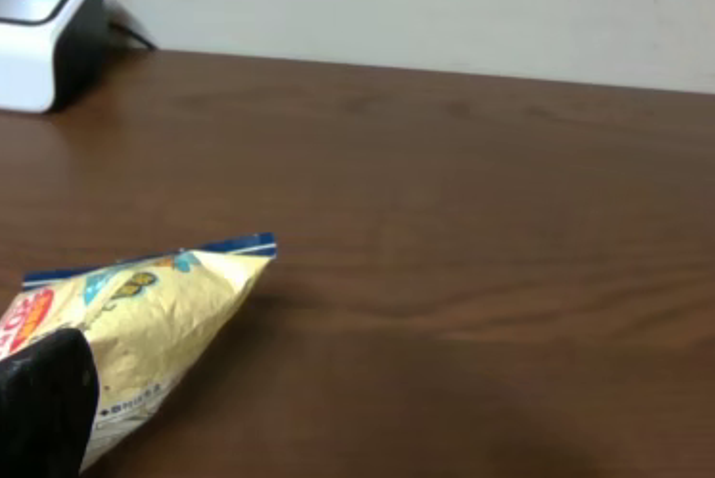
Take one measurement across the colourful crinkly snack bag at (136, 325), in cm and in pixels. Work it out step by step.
Actual size ≈ 5.6 cm
Opposite edges: (72, 275), (189, 368)
Size in the image = √((189 - 72)² + (368 - 275)²) = 149 px
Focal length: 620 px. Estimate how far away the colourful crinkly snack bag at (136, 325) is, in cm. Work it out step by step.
Depth = focal length · actual size / size in the image = 620 · 5.6 / 149 = 23.3 cm
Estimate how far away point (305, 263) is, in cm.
34.9
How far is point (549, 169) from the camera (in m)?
0.46
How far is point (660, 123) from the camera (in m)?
0.54
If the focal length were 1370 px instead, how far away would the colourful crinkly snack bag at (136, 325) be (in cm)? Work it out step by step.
Depth = focal length · actual size / size in the image = 1370 · 5.6 / 149 = 51.5 cm
